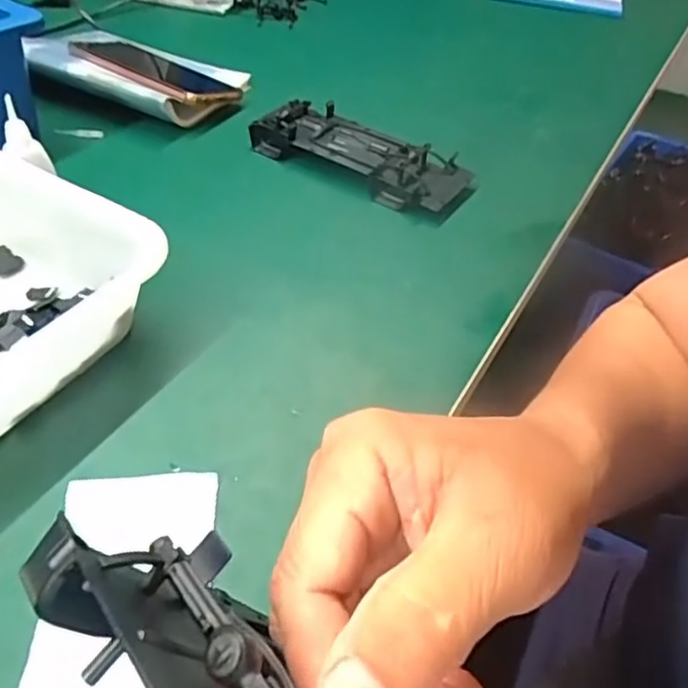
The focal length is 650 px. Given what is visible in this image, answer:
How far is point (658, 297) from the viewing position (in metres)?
0.343

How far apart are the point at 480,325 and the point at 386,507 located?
0.900ft

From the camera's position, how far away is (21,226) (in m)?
0.447

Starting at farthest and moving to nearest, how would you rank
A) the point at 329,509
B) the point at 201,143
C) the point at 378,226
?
the point at 201,143, the point at 378,226, the point at 329,509

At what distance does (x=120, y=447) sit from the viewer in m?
0.352

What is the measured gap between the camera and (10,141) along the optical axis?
462 millimetres

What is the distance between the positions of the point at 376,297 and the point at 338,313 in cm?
3.3

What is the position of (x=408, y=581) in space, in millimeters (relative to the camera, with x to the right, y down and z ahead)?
(15, 52, 153)

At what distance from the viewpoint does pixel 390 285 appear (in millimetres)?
460

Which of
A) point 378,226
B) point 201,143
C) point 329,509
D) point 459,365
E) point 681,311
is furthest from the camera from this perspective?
point 201,143

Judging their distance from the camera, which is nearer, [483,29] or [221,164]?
[221,164]

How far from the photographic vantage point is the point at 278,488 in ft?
1.135

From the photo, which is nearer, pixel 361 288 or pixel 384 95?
pixel 361 288

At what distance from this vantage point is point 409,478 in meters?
0.174

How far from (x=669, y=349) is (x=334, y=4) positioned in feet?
2.560

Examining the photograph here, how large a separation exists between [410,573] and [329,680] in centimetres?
2.8

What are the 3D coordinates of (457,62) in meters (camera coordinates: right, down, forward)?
(0.194, -0.479, 1.059)

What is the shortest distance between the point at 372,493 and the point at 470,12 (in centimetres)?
103.8

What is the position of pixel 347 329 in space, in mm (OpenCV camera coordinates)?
(2, -11, 420)

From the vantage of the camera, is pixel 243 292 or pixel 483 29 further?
pixel 483 29

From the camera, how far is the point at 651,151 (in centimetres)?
149.5

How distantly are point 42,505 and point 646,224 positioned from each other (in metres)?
1.272

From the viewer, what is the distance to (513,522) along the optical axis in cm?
15.8
